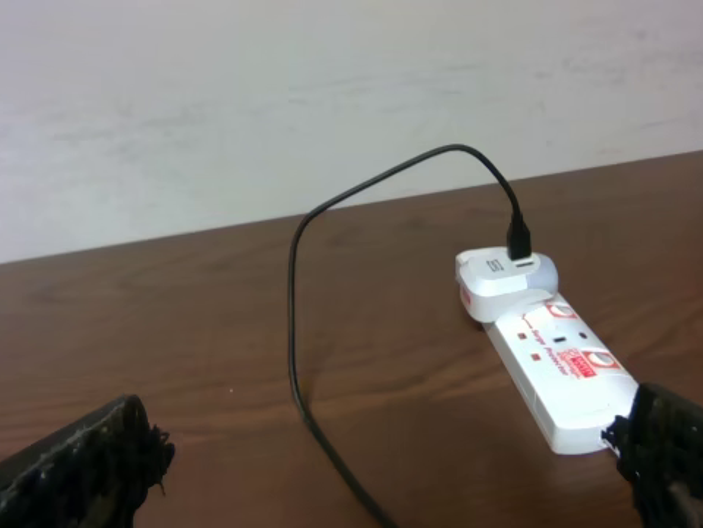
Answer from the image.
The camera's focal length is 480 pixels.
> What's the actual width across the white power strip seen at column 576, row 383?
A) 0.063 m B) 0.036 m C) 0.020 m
A)
